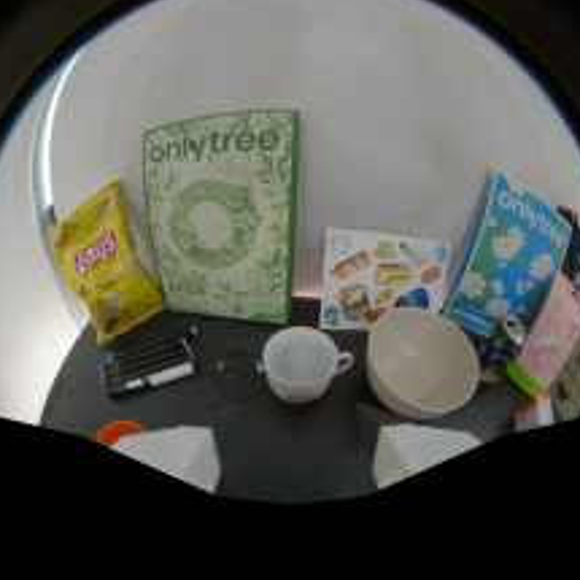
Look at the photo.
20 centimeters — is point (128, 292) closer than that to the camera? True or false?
false
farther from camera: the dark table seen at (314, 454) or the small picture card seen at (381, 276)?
the small picture card
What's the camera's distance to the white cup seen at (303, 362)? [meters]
0.279 meters
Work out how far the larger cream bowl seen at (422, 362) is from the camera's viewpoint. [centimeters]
27.7 centimeters
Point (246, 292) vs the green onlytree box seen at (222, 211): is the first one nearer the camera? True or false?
false
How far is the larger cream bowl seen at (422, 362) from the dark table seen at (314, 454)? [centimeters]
18.8 centimeters
